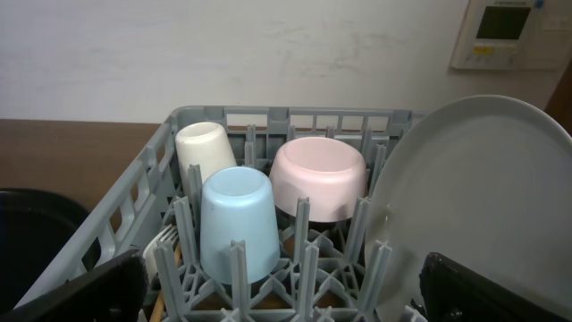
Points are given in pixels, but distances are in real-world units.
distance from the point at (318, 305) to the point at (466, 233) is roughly 13.5 centimetres
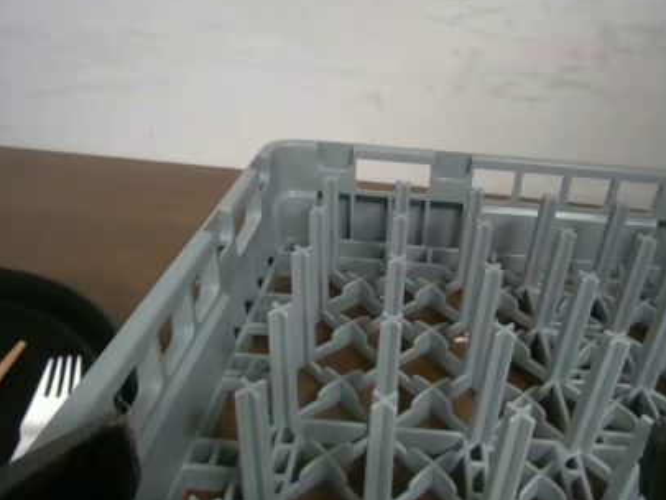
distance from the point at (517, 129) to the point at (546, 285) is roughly 26.6 centimetres
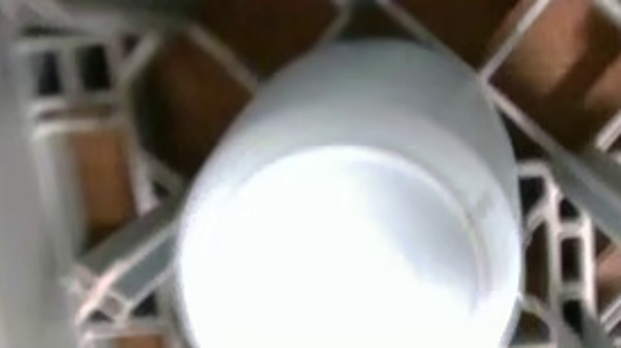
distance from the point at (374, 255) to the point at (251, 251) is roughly 1.9 centimetres
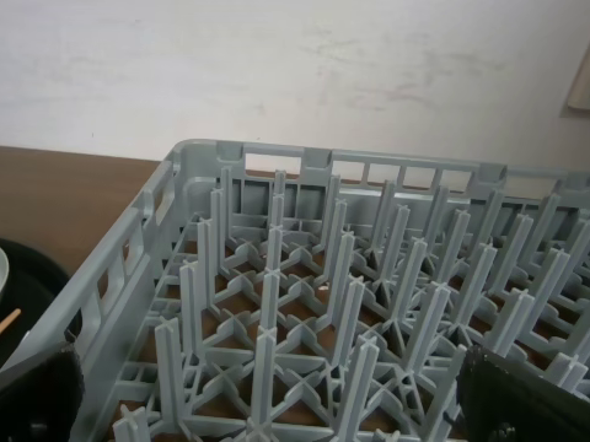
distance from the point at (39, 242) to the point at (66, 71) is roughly 30.1 centimetres
